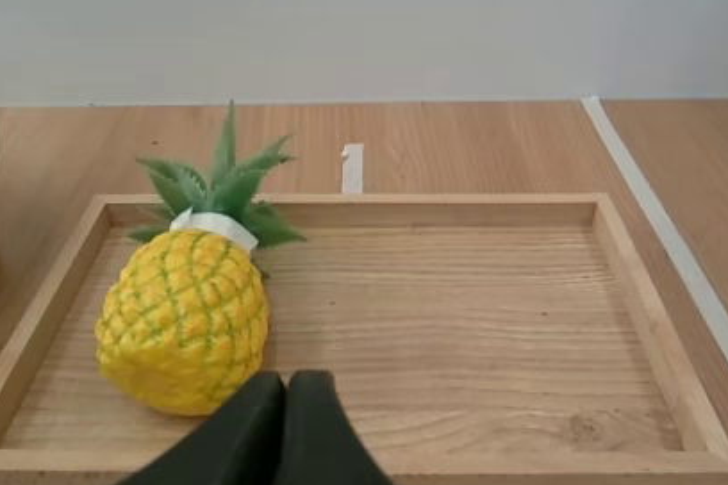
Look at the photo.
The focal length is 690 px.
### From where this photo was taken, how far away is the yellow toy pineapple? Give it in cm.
22.5

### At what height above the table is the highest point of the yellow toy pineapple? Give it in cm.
6.6

